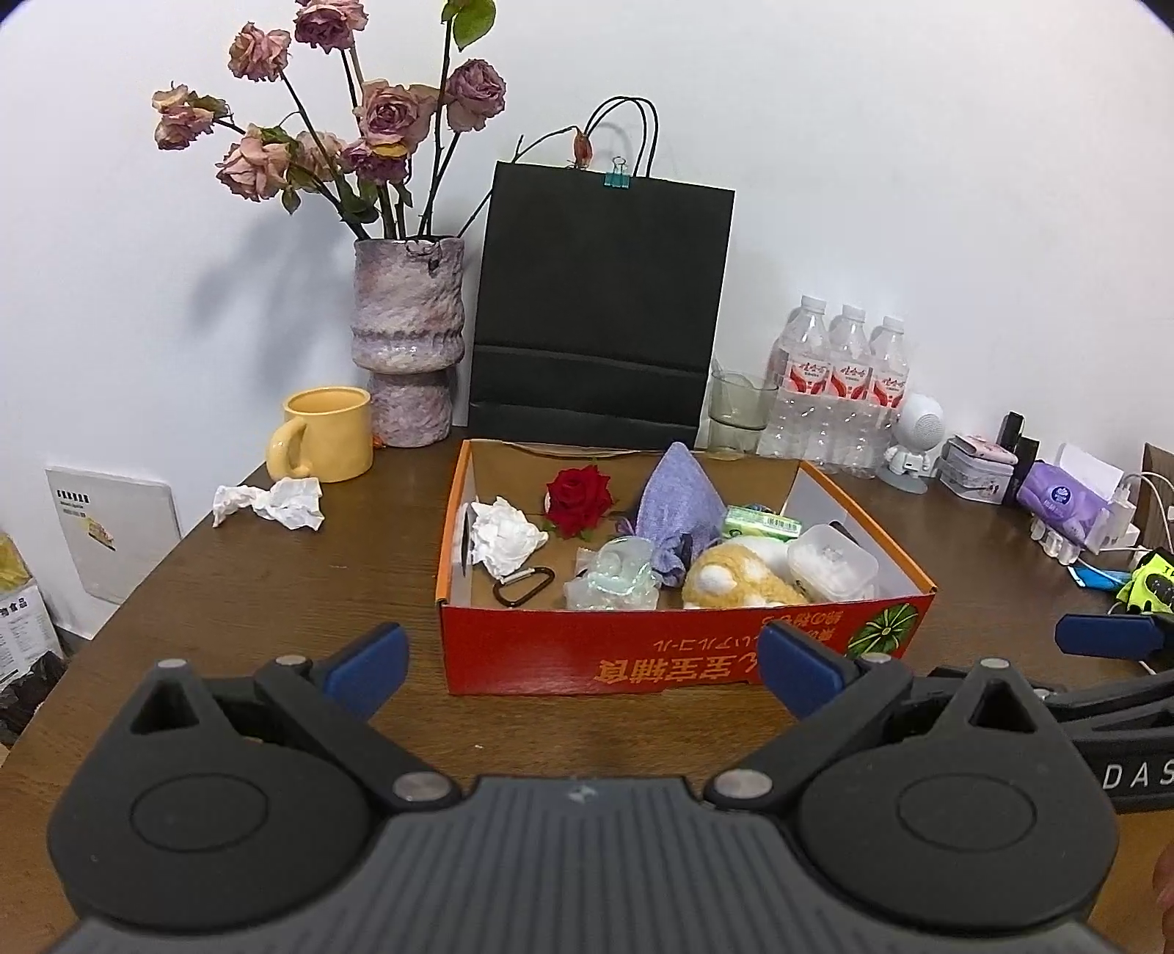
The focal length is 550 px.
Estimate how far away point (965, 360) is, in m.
0.670
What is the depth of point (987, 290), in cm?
61.7
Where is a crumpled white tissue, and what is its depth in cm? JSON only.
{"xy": [502, 539], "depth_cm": 41.1}
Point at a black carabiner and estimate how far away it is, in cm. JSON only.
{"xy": [522, 585], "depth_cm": 40.9}
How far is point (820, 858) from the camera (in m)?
0.044
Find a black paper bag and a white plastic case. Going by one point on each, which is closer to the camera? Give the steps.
Black paper bag: pixel (601, 301), depth ≈ 54.9 cm
White plastic case: pixel (833, 561), depth ≈ 33.0 cm
Comparison: 33.0 < 54.9
Answer: white plastic case
